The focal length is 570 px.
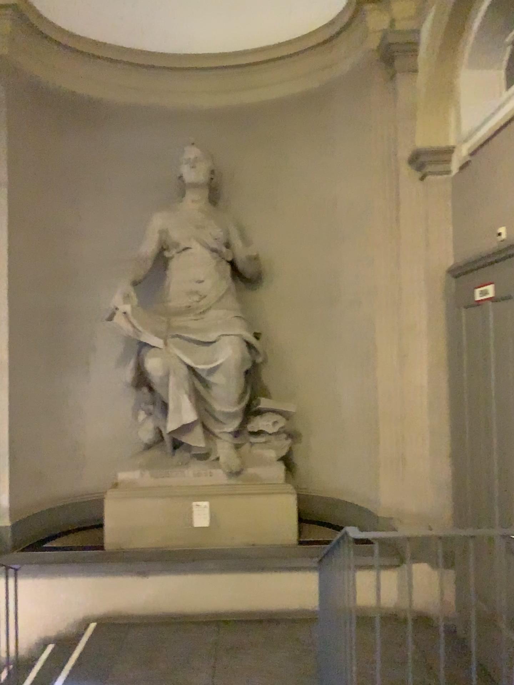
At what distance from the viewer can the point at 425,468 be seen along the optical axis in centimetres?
466

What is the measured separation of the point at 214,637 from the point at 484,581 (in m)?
2.03

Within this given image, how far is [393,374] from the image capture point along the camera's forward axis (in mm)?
4820

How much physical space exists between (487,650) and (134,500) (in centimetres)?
281

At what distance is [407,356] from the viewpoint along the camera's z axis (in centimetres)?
476

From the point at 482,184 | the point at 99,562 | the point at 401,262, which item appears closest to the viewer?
the point at 482,184

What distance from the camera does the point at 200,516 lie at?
15.8ft

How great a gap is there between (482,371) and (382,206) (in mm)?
1877

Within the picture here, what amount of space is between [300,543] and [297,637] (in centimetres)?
83

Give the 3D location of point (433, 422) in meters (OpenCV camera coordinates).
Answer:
(1.43, 0.71, 4.59)

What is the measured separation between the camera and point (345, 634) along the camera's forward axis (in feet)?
7.05

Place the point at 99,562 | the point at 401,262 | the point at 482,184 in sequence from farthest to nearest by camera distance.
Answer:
the point at 401,262 > the point at 99,562 > the point at 482,184

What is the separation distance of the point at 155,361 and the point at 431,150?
2.81 metres

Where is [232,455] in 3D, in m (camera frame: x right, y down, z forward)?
(-0.20, 1.05, 4.97)

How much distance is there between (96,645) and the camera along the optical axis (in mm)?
4156

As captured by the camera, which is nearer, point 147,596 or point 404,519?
point 147,596

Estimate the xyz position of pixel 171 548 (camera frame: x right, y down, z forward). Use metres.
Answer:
(-0.71, 1.79, 4.78)

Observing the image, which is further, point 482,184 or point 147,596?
point 147,596

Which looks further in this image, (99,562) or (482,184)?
(99,562)

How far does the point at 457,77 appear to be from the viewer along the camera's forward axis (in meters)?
4.31

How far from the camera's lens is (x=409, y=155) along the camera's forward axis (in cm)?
471

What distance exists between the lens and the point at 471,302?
3854mm

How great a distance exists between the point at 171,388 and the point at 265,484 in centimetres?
115
